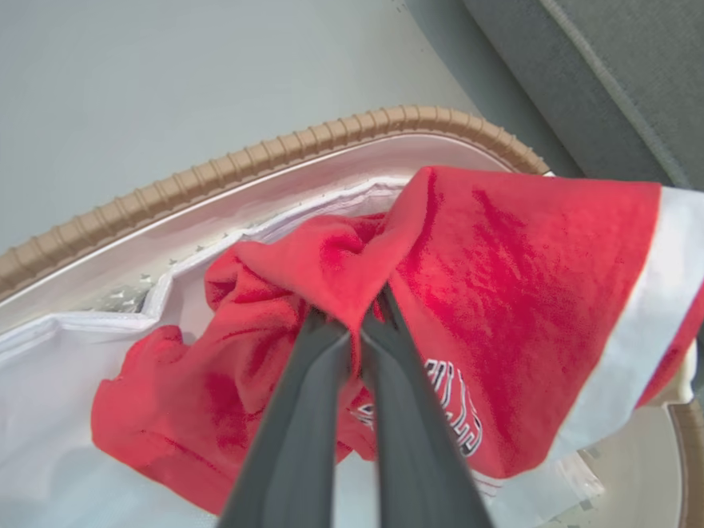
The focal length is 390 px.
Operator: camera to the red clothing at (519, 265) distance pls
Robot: 13.7 cm
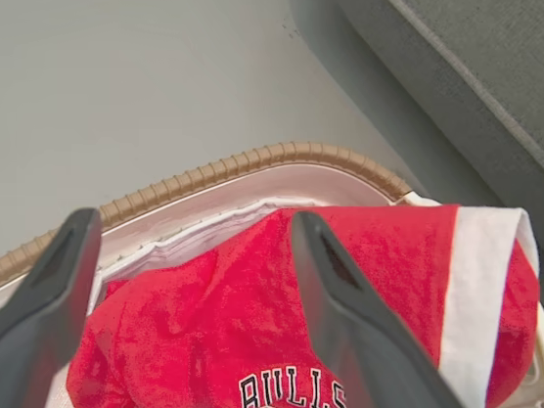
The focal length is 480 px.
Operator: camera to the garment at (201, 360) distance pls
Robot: 24.0 cm
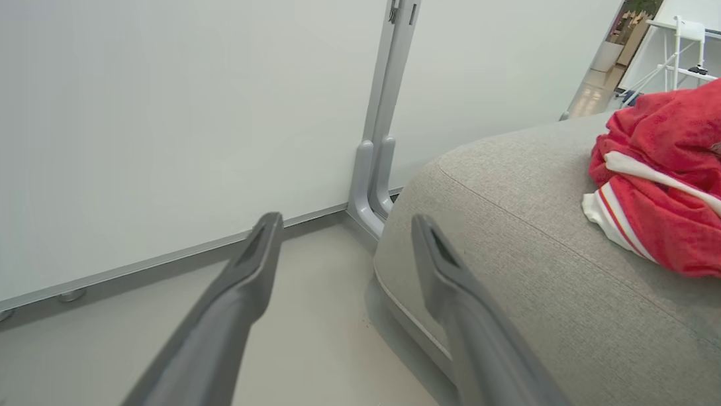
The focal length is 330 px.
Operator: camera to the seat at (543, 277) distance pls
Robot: 33.9 cm
